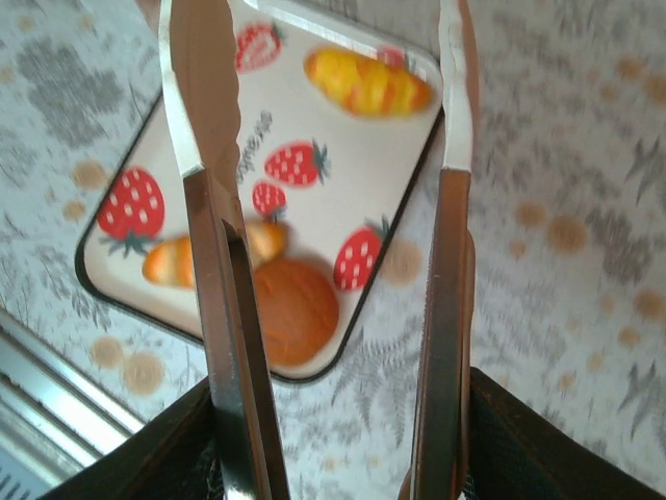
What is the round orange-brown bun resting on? It is resting on a tray with strawberry pictures.
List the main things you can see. gripper fingers, strawberry-patterned tray, round bun, two long bread-like pieces, patterned surface
camera to the spot at pixel (377,293) distance pls
In millimeters, please. Digits only. 393
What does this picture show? A gripper is held above a table where a decorated tray carries several bread-like items.
Please tell me the depth of the bun at (297,314) as seen from the camera. In millimeters, please. Digits only. 336
